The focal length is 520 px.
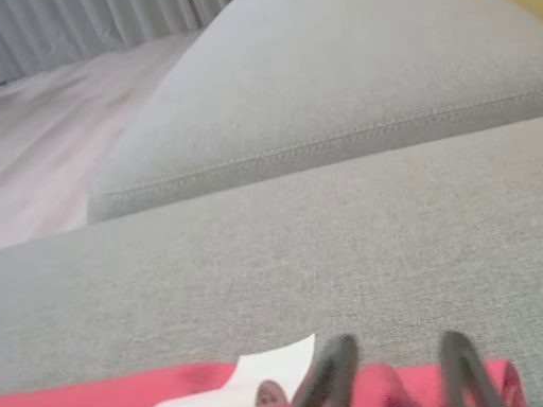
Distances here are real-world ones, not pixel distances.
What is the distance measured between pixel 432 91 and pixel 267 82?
189 millimetres

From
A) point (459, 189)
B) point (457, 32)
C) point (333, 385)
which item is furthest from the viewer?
point (457, 32)

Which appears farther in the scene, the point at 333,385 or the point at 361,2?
the point at 361,2

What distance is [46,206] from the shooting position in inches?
64.31

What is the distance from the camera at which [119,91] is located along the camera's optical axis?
2653 mm

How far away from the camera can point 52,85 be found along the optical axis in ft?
10.816

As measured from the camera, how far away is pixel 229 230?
29.9 cm

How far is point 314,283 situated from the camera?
0.222 metres

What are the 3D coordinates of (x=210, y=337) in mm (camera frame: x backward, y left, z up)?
(-212, 24, -53)

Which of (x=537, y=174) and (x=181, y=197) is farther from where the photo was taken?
(x=181, y=197)

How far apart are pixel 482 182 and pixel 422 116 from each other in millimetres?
242

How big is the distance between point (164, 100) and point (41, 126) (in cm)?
199.3

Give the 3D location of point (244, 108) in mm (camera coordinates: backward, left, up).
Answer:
(-579, 24, 94)

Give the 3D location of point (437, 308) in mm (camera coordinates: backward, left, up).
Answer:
(-182, -60, -37)

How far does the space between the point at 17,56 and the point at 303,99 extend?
369.4cm

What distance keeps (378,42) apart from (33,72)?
3.640 meters

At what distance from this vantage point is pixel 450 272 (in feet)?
0.653

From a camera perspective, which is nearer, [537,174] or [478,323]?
[478,323]

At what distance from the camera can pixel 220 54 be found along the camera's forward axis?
80.6 cm

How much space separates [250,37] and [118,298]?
0.629 m

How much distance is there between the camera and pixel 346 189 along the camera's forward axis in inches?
11.92

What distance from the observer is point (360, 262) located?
0.736ft

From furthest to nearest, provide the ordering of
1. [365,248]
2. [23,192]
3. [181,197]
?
1. [23,192]
2. [181,197]
3. [365,248]
